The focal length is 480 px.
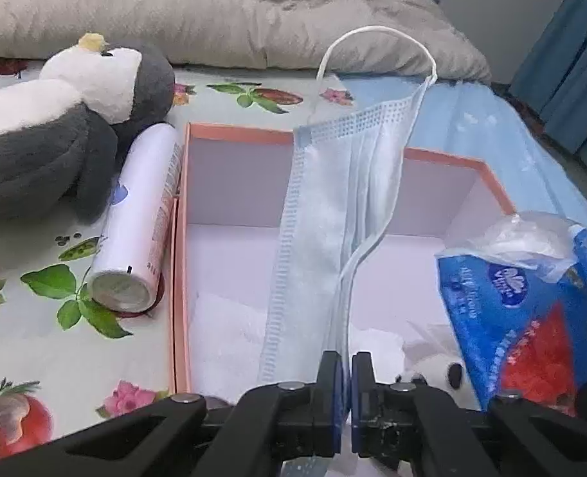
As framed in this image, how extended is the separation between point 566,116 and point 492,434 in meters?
2.38

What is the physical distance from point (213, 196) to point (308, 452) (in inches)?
14.75

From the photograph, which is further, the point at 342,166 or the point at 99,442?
the point at 342,166

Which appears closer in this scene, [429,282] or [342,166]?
[342,166]

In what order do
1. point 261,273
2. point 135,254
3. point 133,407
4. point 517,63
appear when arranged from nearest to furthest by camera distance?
1. point 133,407
2. point 135,254
3. point 261,273
4. point 517,63

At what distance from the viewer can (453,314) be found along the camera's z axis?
7.32 inches

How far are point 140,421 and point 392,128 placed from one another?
12.9 centimetres

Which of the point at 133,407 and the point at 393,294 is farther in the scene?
the point at 393,294

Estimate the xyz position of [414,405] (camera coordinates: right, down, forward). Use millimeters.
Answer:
(25, 36, 97)

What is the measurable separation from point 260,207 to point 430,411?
1.286 feet

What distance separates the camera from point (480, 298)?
0.18m

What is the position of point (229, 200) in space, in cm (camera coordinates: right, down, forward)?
(-6.2, -3.7, 46.0)

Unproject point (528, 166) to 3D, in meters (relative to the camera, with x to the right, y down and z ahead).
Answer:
(0.394, -0.125, 0.742)

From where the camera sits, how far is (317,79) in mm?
731

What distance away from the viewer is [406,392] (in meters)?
0.10

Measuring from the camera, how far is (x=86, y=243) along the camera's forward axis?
0.43m

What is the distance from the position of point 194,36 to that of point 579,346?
613 millimetres

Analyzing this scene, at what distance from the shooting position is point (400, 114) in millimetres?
170

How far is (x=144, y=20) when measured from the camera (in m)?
0.58

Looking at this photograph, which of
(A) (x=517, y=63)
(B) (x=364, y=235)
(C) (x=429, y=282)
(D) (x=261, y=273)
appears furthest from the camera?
(A) (x=517, y=63)

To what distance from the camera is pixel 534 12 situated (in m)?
1.90

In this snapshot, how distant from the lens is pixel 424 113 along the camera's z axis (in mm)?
755

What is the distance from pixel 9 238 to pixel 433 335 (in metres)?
0.42
